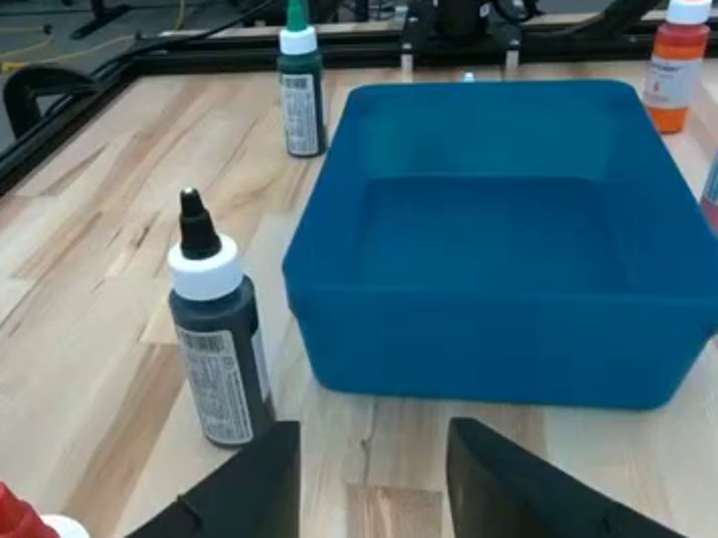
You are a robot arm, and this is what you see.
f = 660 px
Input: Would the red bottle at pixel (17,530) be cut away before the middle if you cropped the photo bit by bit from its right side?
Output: No.
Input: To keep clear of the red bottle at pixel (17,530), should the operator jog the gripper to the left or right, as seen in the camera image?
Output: Right.
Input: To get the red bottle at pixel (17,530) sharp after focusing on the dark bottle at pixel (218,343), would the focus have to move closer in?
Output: Yes.
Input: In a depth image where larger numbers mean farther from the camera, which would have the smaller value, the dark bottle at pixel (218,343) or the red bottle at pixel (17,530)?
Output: The red bottle.
